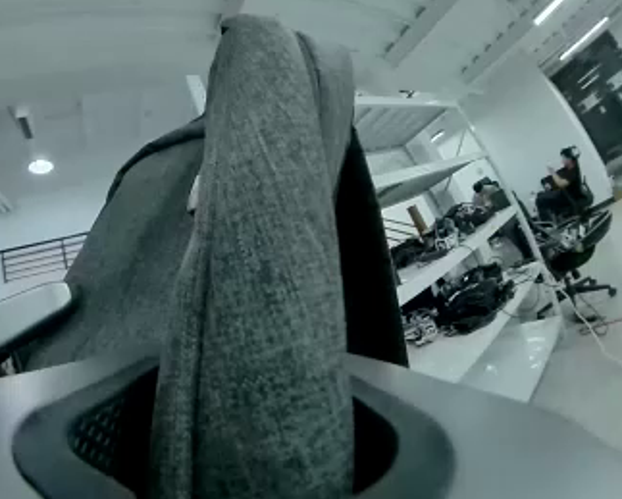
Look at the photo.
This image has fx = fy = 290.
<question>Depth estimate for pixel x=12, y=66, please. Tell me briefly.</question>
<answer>About 0.9 m.</answer>
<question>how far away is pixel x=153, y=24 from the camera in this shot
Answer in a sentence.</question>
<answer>Pixel x=153, y=24 sits about 1.2 m away.</answer>
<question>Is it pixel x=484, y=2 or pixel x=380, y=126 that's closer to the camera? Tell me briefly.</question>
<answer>Pixel x=380, y=126, it seems.</answer>
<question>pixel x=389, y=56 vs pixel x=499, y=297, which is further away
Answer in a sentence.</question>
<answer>Pixel x=389, y=56 is further.</answer>
